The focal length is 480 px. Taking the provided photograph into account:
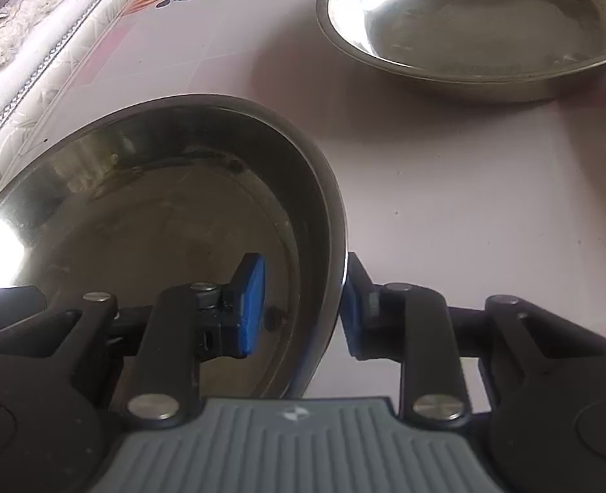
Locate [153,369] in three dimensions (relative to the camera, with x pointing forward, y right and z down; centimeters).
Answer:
(6.8, -2.2, 1.9)

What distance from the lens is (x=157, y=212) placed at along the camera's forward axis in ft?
0.65

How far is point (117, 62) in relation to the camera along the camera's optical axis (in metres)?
0.35

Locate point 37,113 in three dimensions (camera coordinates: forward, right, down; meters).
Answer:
(0.456, -0.289, -0.132)

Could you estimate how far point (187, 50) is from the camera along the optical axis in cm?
32.7

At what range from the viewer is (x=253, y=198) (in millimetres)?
187

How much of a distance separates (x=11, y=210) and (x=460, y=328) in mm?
198

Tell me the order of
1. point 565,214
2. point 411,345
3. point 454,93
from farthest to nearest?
point 454,93 > point 565,214 > point 411,345

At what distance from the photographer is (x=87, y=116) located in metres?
0.31

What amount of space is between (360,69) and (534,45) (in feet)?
0.32

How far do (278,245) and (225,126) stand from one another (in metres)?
0.06

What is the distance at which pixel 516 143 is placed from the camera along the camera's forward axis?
0.19 meters

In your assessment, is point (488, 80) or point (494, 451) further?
point (488, 80)

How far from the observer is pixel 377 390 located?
14.8 centimetres

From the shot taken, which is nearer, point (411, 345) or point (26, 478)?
point (26, 478)

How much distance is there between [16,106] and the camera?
0.43m

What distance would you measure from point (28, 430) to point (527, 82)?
18.9cm

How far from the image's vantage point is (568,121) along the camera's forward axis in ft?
0.61

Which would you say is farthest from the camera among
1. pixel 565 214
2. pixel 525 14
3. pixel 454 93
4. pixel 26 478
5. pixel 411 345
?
pixel 525 14

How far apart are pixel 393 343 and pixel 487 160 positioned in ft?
0.40

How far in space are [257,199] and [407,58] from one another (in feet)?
0.40

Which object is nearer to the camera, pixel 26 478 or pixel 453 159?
pixel 26 478

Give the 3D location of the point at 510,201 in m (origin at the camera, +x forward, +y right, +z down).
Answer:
(0.175, 0.080, -0.015)
